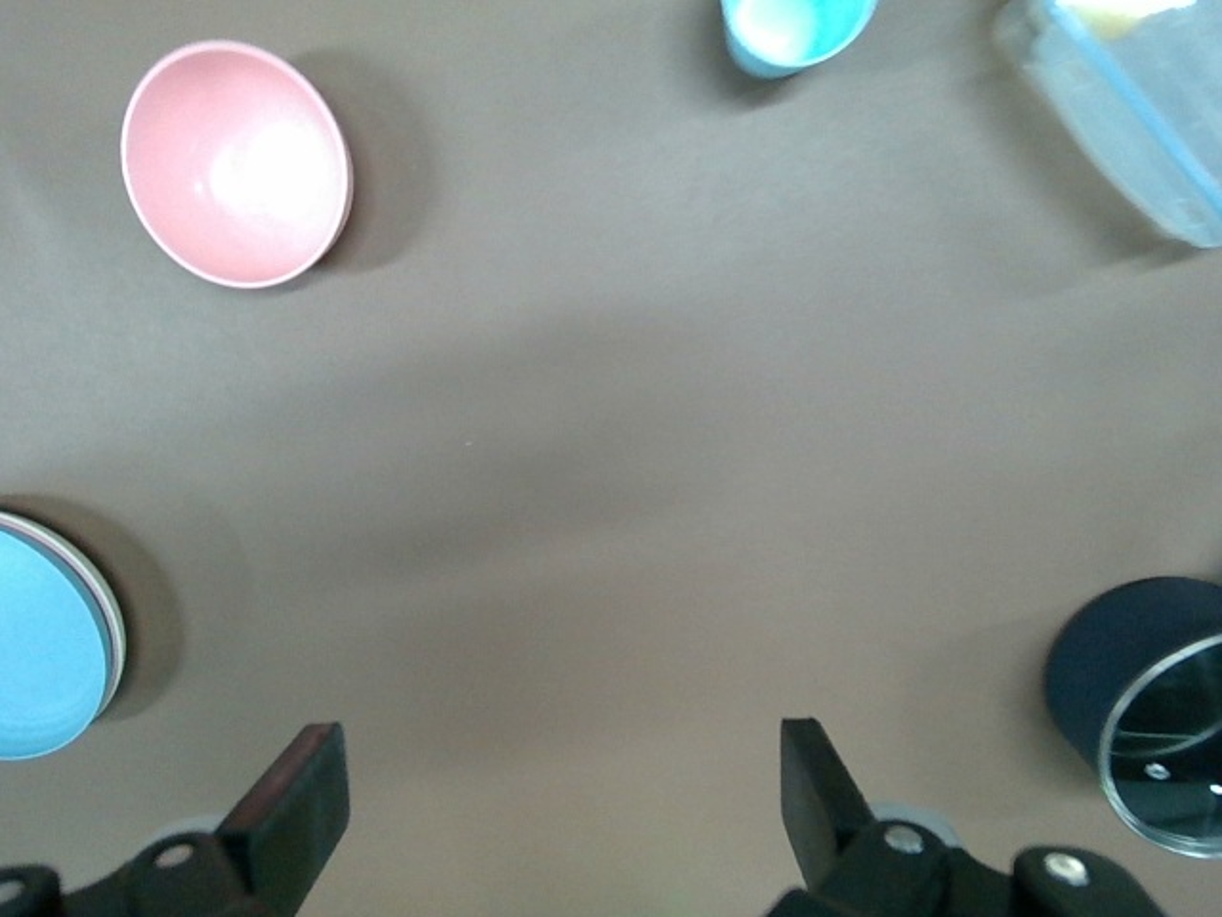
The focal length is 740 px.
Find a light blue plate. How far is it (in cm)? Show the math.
Location: (62, 625)
Opposite edges: (63, 539), (63, 746)
Apparent span = 746 - 539 = 207 px
Real span: about 16.3 cm
Depth = focal length * real span / apparent span = 740 * 16.3 / 207 = 58.3 cm
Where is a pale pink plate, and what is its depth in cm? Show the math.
Location: (235, 153)
Opposite edges: (157, 241), (311, 87)
Apparent span = sqrt((311 - 157)^2 + (241 - 87)^2) = 218 px
Real span: about 13.7 cm
Depth = focal length * real span / apparent span = 740 * 13.7 / 218 = 46.5 cm
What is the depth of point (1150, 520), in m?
0.519
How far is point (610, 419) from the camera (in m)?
0.518
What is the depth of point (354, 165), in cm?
48.0
